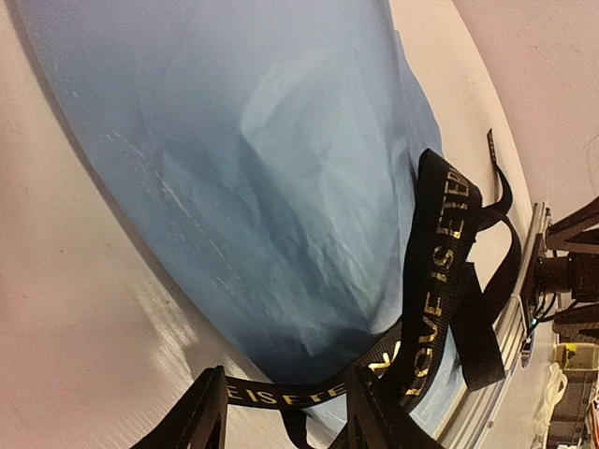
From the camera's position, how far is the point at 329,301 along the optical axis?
100 mm

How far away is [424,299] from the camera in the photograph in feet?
0.341

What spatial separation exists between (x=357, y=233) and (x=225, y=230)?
4.0 cm

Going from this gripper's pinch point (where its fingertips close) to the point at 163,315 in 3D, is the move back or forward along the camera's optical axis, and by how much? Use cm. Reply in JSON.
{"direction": "forward", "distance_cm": 3.1}

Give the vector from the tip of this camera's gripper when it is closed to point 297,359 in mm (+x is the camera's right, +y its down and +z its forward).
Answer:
(2, -1, 15)

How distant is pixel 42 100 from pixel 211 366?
142 mm

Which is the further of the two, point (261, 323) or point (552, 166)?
point (552, 166)

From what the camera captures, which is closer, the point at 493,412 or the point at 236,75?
the point at 236,75

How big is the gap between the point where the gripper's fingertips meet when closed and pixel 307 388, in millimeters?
19

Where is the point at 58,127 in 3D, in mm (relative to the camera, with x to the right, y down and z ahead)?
(-99, -39, 107)

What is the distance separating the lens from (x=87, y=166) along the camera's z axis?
11.4 centimetres

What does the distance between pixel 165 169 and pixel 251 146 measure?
0.029m

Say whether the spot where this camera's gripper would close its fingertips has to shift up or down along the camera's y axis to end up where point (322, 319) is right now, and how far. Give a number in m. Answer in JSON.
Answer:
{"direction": "up", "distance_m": 0.018}

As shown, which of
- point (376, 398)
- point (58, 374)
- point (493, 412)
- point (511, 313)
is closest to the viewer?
point (376, 398)

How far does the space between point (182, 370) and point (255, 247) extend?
0.075 meters

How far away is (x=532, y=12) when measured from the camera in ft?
1.224

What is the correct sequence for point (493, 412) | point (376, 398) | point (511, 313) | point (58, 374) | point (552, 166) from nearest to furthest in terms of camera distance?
point (376, 398), point (58, 374), point (493, 412), point (511, 313), point (552, 166)

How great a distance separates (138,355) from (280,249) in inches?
3.18

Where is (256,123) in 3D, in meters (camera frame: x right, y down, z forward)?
(-0.009, -0.025, 0.080)

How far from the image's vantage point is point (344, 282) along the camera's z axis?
0.320 feet

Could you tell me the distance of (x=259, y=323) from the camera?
0.106 meters

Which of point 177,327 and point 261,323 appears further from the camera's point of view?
point 177,327

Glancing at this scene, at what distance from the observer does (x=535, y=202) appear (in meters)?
0.534

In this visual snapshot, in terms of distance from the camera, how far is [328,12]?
0.082 meters

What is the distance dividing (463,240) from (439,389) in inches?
4.14

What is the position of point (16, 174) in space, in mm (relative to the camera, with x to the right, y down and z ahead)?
(-111, -18, 94)

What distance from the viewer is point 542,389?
0.497 meters
